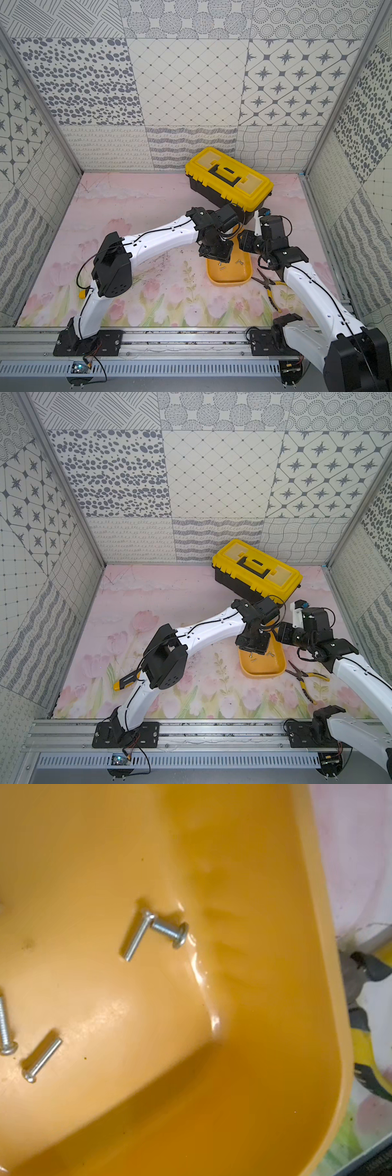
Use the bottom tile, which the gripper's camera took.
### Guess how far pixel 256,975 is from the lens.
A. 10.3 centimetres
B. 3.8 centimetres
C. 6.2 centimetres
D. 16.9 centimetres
D

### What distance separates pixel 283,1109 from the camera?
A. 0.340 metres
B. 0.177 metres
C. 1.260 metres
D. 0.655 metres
B

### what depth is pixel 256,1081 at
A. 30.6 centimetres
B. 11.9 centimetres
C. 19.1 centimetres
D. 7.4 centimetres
C

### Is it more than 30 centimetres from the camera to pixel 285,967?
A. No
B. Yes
A

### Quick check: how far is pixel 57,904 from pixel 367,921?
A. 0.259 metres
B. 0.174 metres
B

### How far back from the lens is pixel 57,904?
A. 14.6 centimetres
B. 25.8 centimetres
A

